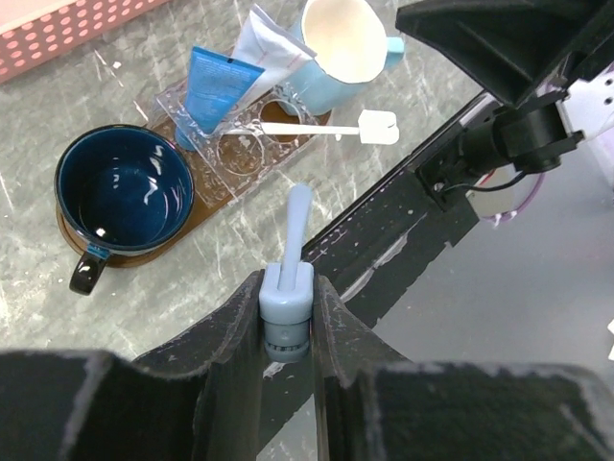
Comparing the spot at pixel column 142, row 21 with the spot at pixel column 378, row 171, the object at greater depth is the spot at pixel column 378, row 171.
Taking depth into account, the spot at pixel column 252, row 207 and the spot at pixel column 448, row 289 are 28 cm apart.
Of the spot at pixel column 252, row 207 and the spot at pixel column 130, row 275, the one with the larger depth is the spot at pixel column 252, row 207.
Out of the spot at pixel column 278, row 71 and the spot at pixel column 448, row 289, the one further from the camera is the spot at pixel column 448, row 289.
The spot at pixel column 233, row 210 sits 43 cm from the camera.
